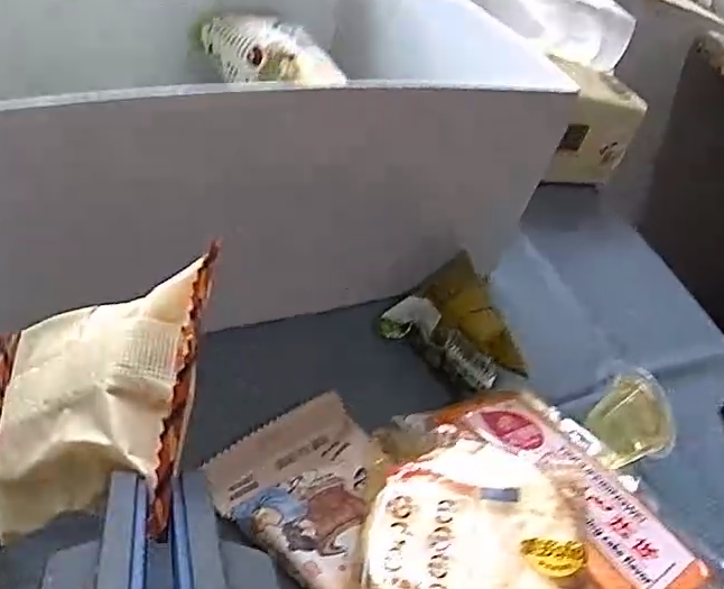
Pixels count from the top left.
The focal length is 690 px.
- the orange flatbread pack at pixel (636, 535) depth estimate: 9.4 inches.
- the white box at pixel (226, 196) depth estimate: 9.5 inches.
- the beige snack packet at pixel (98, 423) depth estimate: 4.6 inches.
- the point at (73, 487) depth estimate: 4.7 inches.
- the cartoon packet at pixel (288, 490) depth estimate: 9.0 inches.
